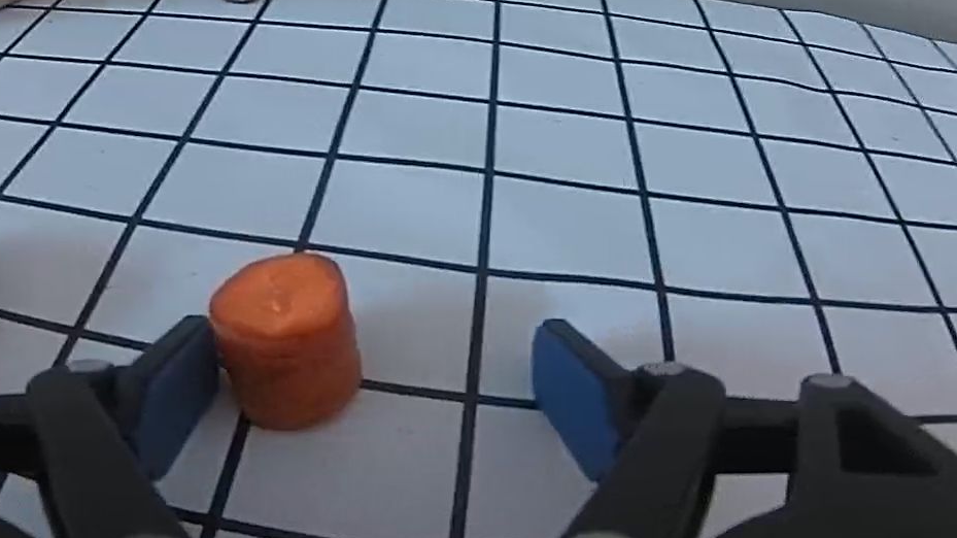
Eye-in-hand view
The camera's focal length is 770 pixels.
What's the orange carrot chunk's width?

About 2.4 centimeters, judging by the image.

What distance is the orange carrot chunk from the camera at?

Roughly 12.9 centimeters.

